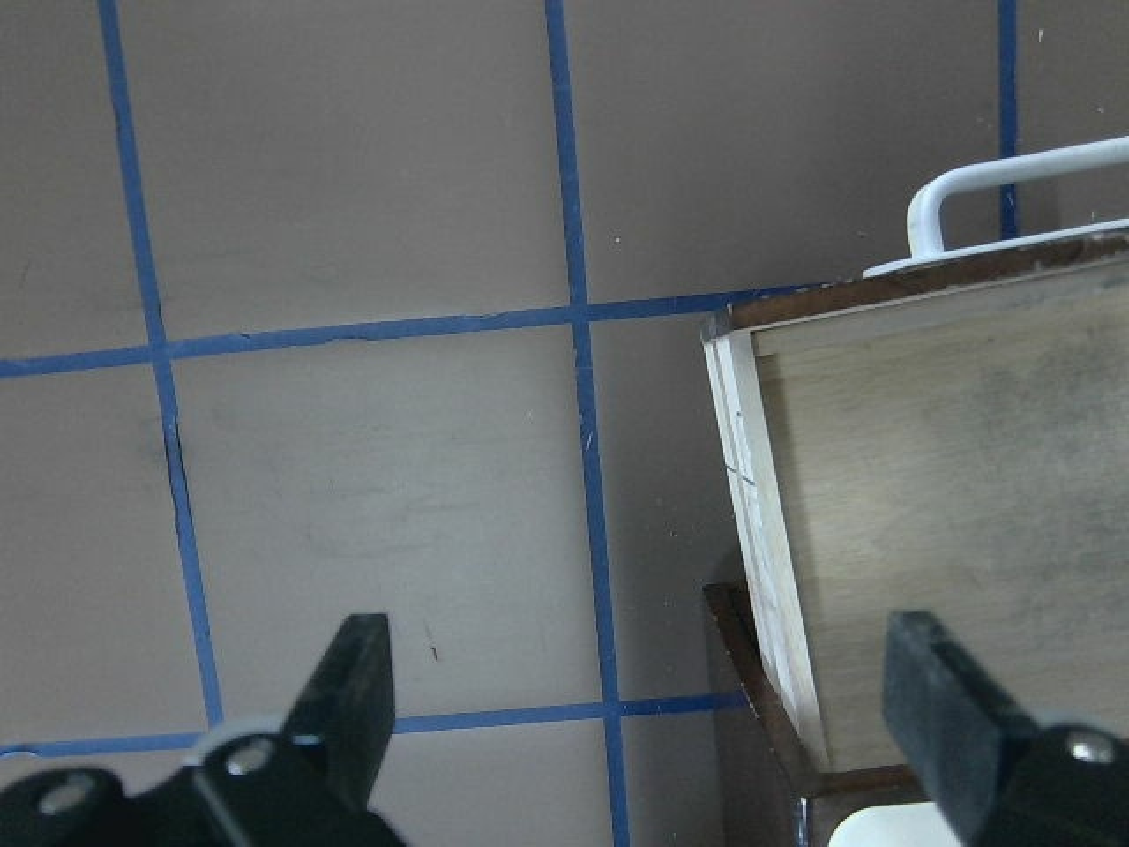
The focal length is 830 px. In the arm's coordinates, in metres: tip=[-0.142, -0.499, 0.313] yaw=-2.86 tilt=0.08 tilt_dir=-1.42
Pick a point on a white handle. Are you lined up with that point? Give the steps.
White handle: at (1068, 159)
Going straight down, the gripper lands at: (605, 417)
Gap right in the picture ≈ 0.171 m
Gap up in the picture ≈ 0.114 m
Picture right, in the arm's axes = (cos(yaw), sin(yaw)) = (cos(-2.86), sin(-2.86)) = (-0.961, -0.278)
Picture up, in the arm's axes = (-sin(yaw), cos(yaw)) = (0.278, -0.961)
Move = gap right * picture right + gap up * picture up = 0.171 * (-0.961, -0.278) + 0.114 * (0.278, -0.961) = (-0.133, -0.157) m
Target = tip + move = (-0.142, -0.499) + (-0.133, -0.157) = (-0.275, -0.656) m
Distance to move = sqrt((-0.133)^2 + (-0.157)^2) = 0.206 m
Lined up (within 0.02 m)? 0.206 >= 0.02, so no
